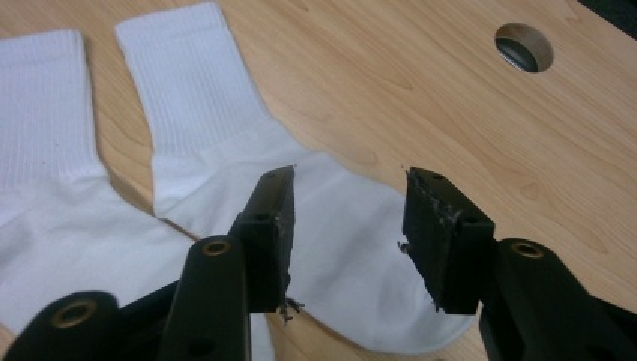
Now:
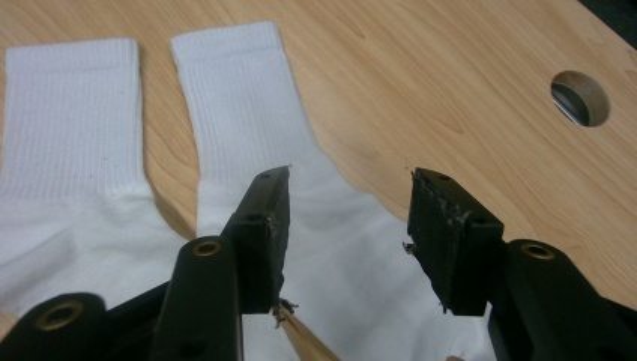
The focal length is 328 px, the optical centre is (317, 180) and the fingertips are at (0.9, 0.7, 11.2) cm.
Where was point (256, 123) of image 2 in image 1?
[206, 97]
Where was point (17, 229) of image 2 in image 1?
out of view
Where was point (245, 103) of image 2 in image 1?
[194, 80]
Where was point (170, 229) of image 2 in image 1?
[124, 202]
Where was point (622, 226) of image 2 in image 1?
[574, 161]
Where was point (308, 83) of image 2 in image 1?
[256, 57]
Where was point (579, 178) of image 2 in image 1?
[529, 120]
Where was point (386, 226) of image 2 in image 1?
[343, 181]
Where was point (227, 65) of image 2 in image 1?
[173, 46]
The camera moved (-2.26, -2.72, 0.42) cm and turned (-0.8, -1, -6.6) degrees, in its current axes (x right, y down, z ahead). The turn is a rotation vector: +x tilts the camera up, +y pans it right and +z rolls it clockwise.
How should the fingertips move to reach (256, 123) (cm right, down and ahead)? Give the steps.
Match in image 1: (206, 97)
Lens distortion: small
With the camera's turn undone = (206, 97) rotated by (0.8, 1, 6.6) degrees = (222, 81)
Disparity in y = 81 − 123 = -42 px
Pixels from centre = 81 − 180 = -99 px
Depth = (focal length × move down − pixels from centre × move ahead) ÷ disparity = (328 × (-2.72) − (-99) × 0.42) ÷ (-42) = (-892.16 − (-41.58)) ÷ (-42) = -850.58 ÷ (-42) = 20.3 cm
Right of the camera = (x − centre x) × depth ÷ focal length = (256 − 317) × 20.3 ÷ 328 = -3.8 cm
Down from the camera = (y − centre y) × depth ÷ focal length = (123 − 180) × 20.3 ÷ 328 = -3.5 cm
Offset = (right, down, depth) − fingertips = (-3.8, -3.5, 20.3) − (0.9, 0.7, 11.2) = (-4.7, -4.2, 9.1) cm
Is that point where the fingertips would close? no
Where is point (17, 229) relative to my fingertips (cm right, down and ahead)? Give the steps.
Match in image 1: out of view, so can't triangulate
Depth by eye ≈ 16.5 cm
Right of the camera ≈ -15.3 cm
Down from the camera ≈ 2.5 cm
Offset = (right, down, depth) − fingertips = (-15.3, 2.5, 16.5) − (0.9, 0.7, 11.2) = (-16.2, 1.8, 5.3) cm
Is that point where the fingertips would close? no
